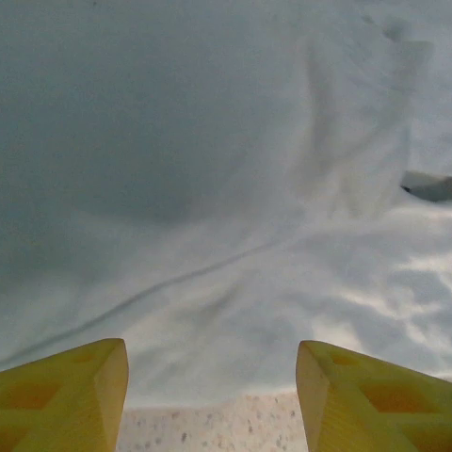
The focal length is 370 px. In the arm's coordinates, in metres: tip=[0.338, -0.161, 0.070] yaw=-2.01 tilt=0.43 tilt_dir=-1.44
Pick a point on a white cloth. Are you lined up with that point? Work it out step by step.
White cloth: pixel (167, 176)
Where the gripper would land: (159, 278)
Error right in the image ≈ 0.004 m
Error up in the image ≈ 0.039 m
Image right, in the arm's axes = (cos(yaw), sin(yaw)) = (cos(-2.01), sin(-2.01)) = (-0.425, -0.905)
Image up, in the arm's axes = (-sin(yaw), cos(yaw)) = (0.905, -0.425)
Move = error right × image right + error up × image up = 0.004 × (-0.425, -0.905) + 0.039 × (0.905, -0.425) = (0.034, -0.020) m
Target = tip + move = (0.338, -0.161) + (0.034, -0.020) = (0.372, -0.181) m
Length of the move = √(0.034² + (-0.020)²) = 0.039 m
Lined up (within 0.02 m)? 0.039 ≥ 0.02, so no
